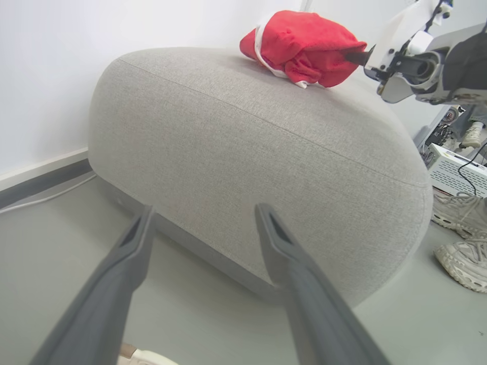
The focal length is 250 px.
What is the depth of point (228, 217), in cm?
36.5
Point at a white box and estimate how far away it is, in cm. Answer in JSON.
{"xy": [457, 175], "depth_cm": 105.4}
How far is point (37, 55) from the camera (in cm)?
43.3
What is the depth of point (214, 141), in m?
0.339
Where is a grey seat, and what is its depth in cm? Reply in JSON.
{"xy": [250, 147], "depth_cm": 32.3}
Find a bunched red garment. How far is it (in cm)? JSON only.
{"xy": [306, 45], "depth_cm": 34.0}
